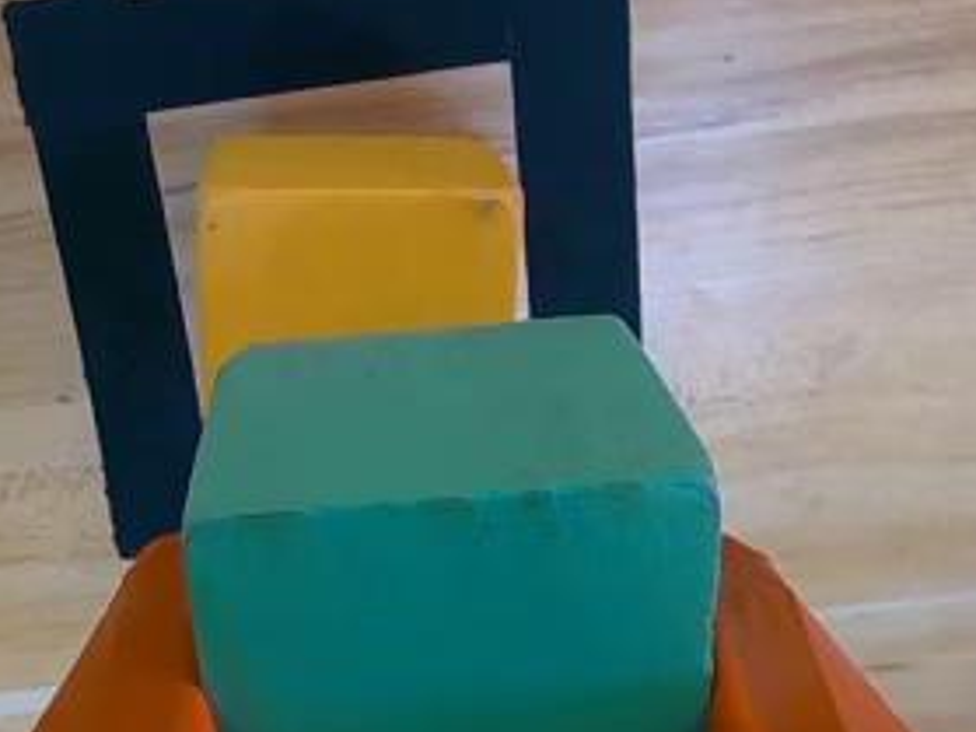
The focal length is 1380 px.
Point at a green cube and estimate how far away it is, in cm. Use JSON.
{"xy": [456, 607], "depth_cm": 10.9}
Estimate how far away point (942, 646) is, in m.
0.273
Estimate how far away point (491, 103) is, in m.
0.233
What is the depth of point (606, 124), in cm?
23.4
